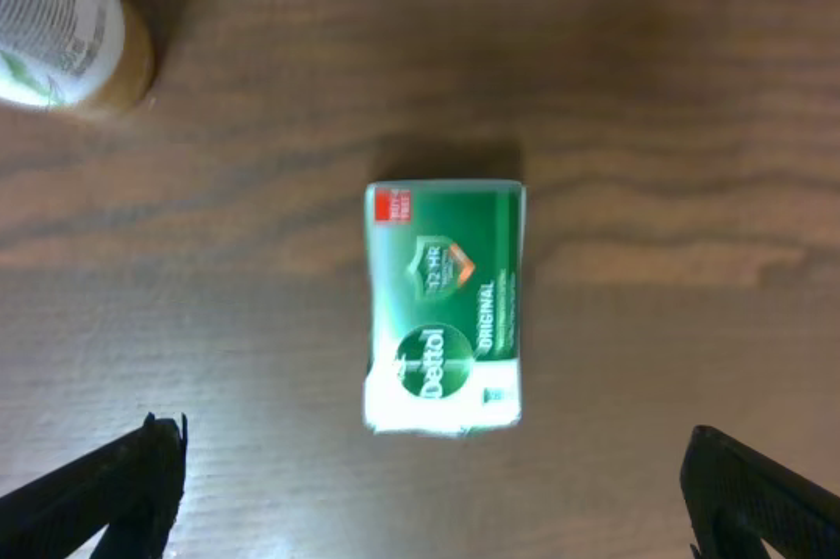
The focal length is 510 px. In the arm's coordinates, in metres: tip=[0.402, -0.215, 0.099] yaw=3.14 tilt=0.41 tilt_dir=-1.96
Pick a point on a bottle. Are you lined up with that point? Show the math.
Bottle: at (55, 55)
Spot straight below the gripper: (394, 368)
Offset right in the image ≈ -0.089 m
Offset up in the image ≈ 0.089 m
Image right, in the arm's axes = (cos(yaw), sin(yaw)) = (cos(3.14), sin(3.14)) = (-1.000, 0.002)
Image up, in the arm's axes = (-sin(yaw), cos(yaw)) = (-0.002, -1.000)
Move = offset right × image right + offset up × image up = -0.089 × (-1.000, 0.002) + 0.089 × (-0.002, -1.000) = (0.089, -0.089) m
Goal = tip + move = (0.402, -0.215) + (0.089, -0.089) = (0.491, -0.304) m
Distance to move = √(0.089² + (-0.089)²) = 0.126 m
Lined up (within 0.02 m)? 0.126 ≥ 0.02, so no
